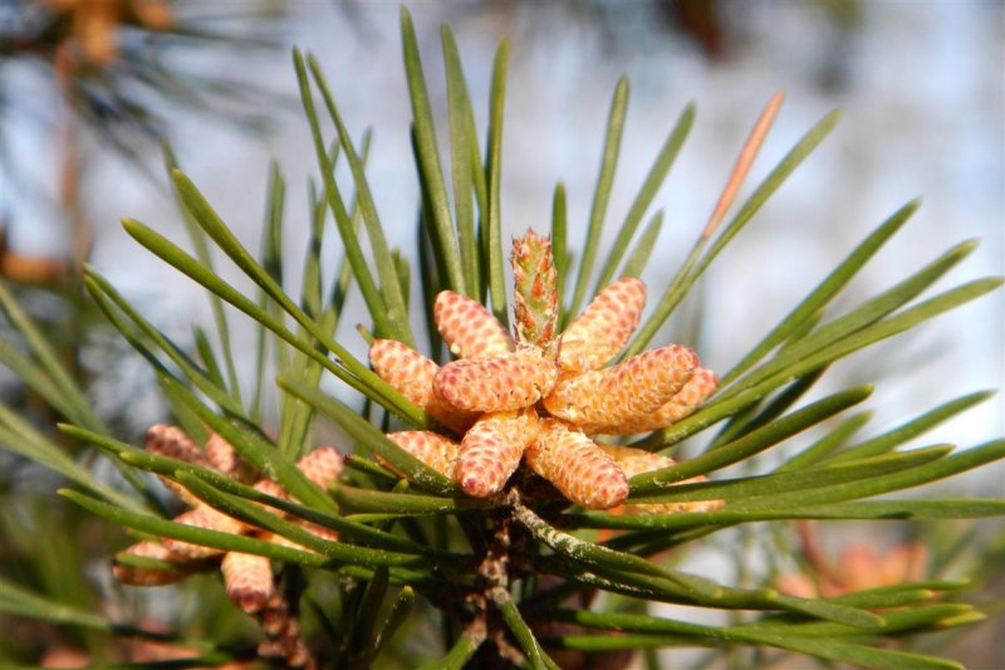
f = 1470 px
Now find how far the pink-tinged cone at [623, 387] is from the cluster of pollen cones at [545, 390].
6 millimetres
How long is the pink-tinged cone at [623, 387] in reality?
12 millimetres
Need to know how long the cluster of pollen cones at [545, 390] is before moving on.
25 millimetres
